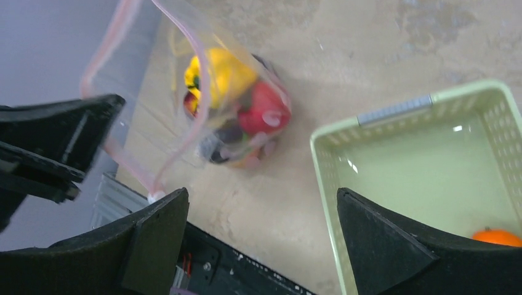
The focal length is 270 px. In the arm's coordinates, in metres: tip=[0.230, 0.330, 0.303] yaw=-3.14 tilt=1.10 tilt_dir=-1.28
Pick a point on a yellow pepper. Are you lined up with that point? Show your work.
Yellow pepper: pixel (232, 77)
Spot straight below the gripper: (356, 205)
Error right in the image ≈ -0.110 m
Error up in the image ≈ 0.156 m
Image right, in the arm's axes = (cos(yaw), sin(yaw)) = (cos(-3.14), sin(-3.14)) = (-1.000, -0.002)
Image up, in the arm's axes = (-sin(yaw), cos(yaw)) = (0.002, -1.000)
Move = error right * image right + error up * image up = -0.110 * (-1.000, -0.002) + 0.156 * (0.002, -1.000) = (0.110, -0.156) m
Goal = tip + move = (0.230, 0.330) + (0.110, -0.156) = (0.340, 0.174) m
Length of the move = sqrt(0.110^2 + (-0.156)^2) = 0.191 m
Lined up (within 0.02 m)? 0.191 >= 0.02, so no
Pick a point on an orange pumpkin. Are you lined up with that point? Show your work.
Orange pumpkin: pixel (499, 236)
Spot straight below the gripper: (356, 205)
Error right in the image ≈ 0.151 m
Error up in the image ≈ -0.035 m
Image right, in the arm's axes = (cos(yaw), sin(yaw)) = (cos(-3.14), sin(-3.14)) = (-1.000, -0.002)
Image up, in the arm's axes = (-sin(yaw), cos(yaw)) = (0.002, -1.000)
Move = error right * image right + error up * image up = 0.151 * (-1.000, -0.002) + (-0.035) * (0.002, -1.000) = (-0.151, 0.035) m
Goal = tip + move = (0.230, 0.330) + (-0.151, 0.035) = (0.079, 0.365) m
Length of the move = sqrt((-0.151)^2 + 0.035^2) = 0.155 m
Lined up (within 0.02 m)? 0.155 >= 0.02, so no
